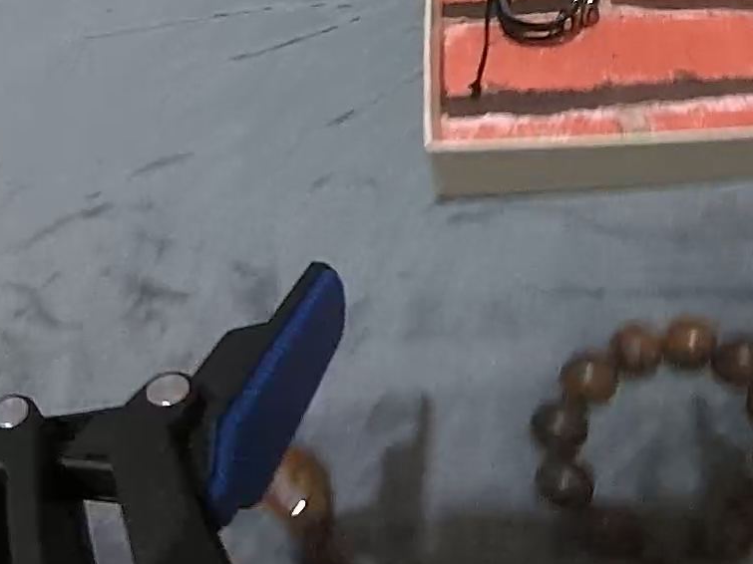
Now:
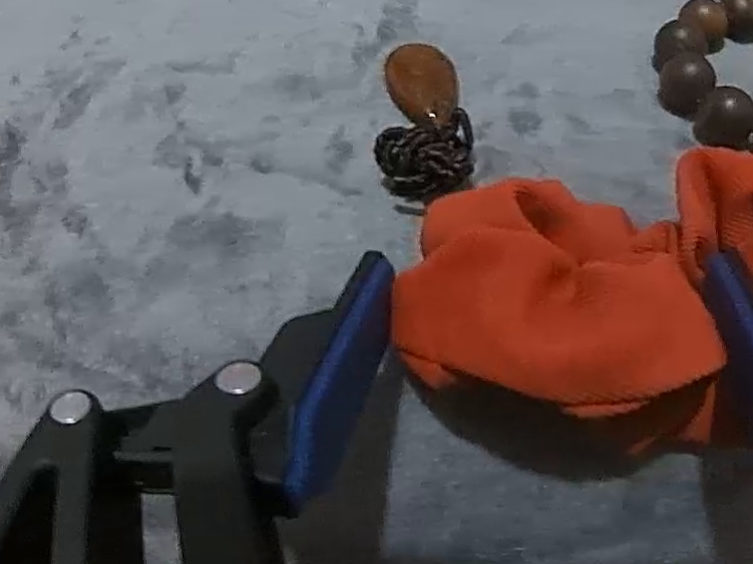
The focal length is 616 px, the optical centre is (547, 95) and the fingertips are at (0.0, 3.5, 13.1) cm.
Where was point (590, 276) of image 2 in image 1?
out of view
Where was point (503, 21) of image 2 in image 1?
[362, 391]
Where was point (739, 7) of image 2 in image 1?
[632, 352]
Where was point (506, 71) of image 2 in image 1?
[369, 470]
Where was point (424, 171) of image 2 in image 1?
out of view
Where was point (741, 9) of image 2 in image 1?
[635, 353]
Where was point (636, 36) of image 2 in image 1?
[514, 395]
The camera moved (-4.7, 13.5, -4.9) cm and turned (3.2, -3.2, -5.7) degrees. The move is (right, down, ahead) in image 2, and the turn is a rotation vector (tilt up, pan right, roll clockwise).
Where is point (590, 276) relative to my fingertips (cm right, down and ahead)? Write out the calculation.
In image 1: out of view, so can't triangulate
Estimated depth: about 10.7 cm
Right of the camera = (x - centre x) * depth / focal length = (590 - 547) * 10.7 / 616 = 0.7 cm
Down from the camera = (y - centre y) * depth / focal length = (276 - 95) * 10.7 / 616 = 3.1 cm
From the fingertips = (right, down, depth) - fingertips = (0.7, 3.1, 10.7) - (0.0, 3.5, 13.1) = (0.7, -0.4, -2.4) cm
Between the fingers? yes
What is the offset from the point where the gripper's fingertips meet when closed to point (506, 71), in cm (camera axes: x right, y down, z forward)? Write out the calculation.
In image 1: (369, 470)
Lens distortion: too large to triangulate
Estimated depth: about 21.6 cm
Right of the camera = (x - centre x) * depth / focal length = (506 - 547) * 21.6 / 616 = -1.4 cm
Down from the camera = (y - centre y) * depth / focal length = (71 - 95) * 21.6 / 616 = -0.8 cm
From the fingertips = (right, down, depth) - fingertips = (-1.4, -0.8, 21.6) - (0.0, 3.5, 13.1) = (-1.4, -4.3, 8.5) cm
Between the fingers? no
